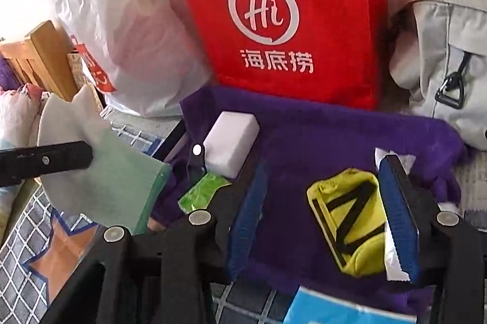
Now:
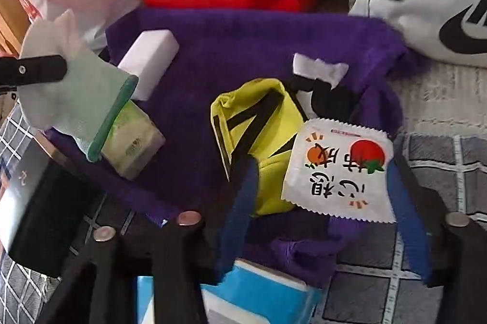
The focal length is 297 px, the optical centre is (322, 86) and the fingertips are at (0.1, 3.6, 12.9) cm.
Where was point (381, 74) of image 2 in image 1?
[448, 167]
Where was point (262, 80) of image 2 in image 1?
[357, 173]
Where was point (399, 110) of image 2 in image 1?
[459, 192]
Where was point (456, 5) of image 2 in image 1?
out of view
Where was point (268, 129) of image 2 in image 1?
[365, 212]
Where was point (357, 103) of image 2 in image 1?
[428, 188]
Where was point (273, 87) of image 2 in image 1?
[367, 179]
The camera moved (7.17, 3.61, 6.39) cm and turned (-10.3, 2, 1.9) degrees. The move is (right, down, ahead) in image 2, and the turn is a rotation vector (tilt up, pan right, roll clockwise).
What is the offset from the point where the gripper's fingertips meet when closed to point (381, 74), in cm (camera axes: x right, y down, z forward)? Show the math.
Match in image 1: (448, 167)
Lens distortion: too large to triangulate
Depth by eye ≈ 21.2 cm
Right of the camera = (x - centre x) · depth / focal length = (381 - 322) · 21.2 / 297 = 4.2 cm
Down from the camera = (y - centre y) · depth / focal length = (74 - 86) · 21.2 / 297 = -0.9 cm
Offset = (right, down, depth) - fingertips = (4.2, -0.9, 21.2) - (0.1, 3.6, 12.9) = (4.1, -4.5, 8.3) cm
Would closing now pinch that exact spot? no
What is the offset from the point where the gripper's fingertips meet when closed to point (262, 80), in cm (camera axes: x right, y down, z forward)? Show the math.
Match in image 1: (357, 173)
Lens distortion: small
With the camera's turn undone = (357, 173) rotated by (10.3, -2, -1.9) degrees = (347, 116)
Shift in x = 347 - 262 = 85 px
Pixels from centre = 347 - 322 = 25 px
Depth = (focal length · move right - pixels from centre · move ahead) / shift = (297 · 7.17 - 25 · 6.39) / 85 = (2129.49 - 159.75) / 85 = 1969.74 / 85 = 23.2 cm
Right of the camera = (x - centre x) · depth / focal length = (262 - 322) · 23.2 / 297 = -4.7 cm
Down from the camera = (y - centre y) · depth / focal length = (80 - 86) · 23.2 / 297 = -0.5 cm
Offset = (right, down, depth) - fingertips = (-4.7, -0.5, 23.2) - (0.1, 3.6, 12.9) = (-4.8, -4.1, 10.3) cm
Would closing now pinch that exact spot? no
